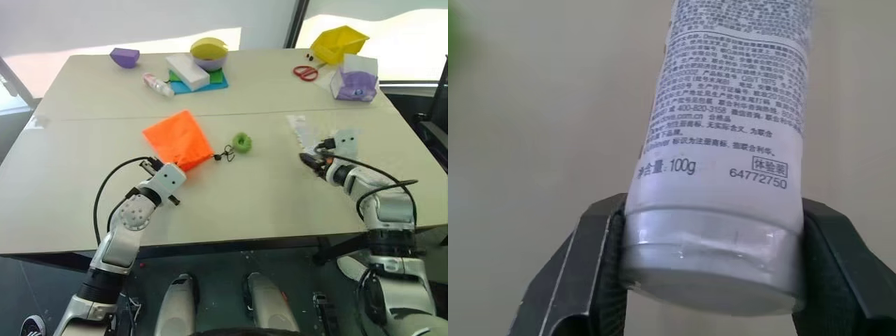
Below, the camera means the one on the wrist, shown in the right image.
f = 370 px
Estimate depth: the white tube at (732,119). 8.4 cm
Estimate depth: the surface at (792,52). 10.1 cm
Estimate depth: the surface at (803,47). 10.6 cm
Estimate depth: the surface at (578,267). 6.5 cm
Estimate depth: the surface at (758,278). 6.8 cm
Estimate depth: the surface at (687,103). 8.7 cm
